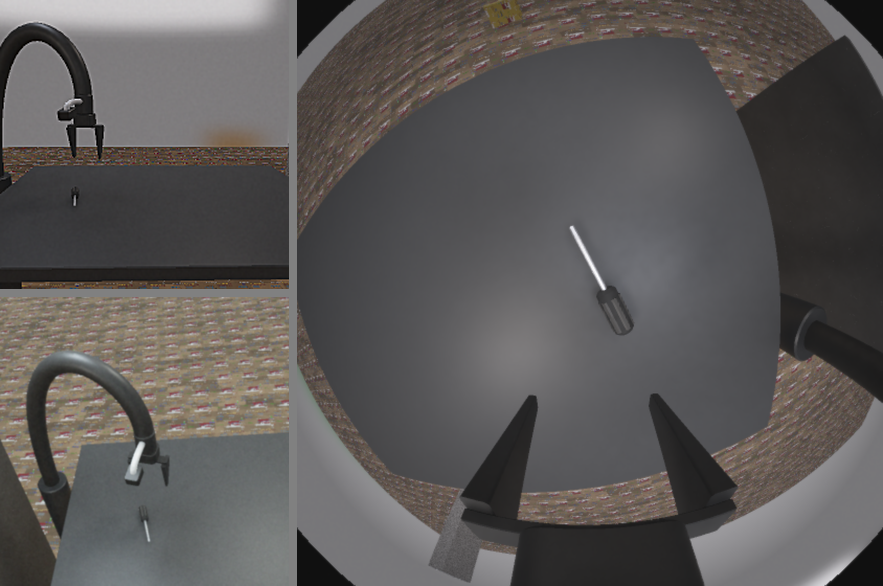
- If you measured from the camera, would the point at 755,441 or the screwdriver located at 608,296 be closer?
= screwdriver located at 608,296
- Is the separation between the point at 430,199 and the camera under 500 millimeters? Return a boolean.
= True
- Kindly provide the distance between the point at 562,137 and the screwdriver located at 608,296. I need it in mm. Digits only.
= 169
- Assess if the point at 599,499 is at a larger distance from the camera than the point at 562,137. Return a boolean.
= True
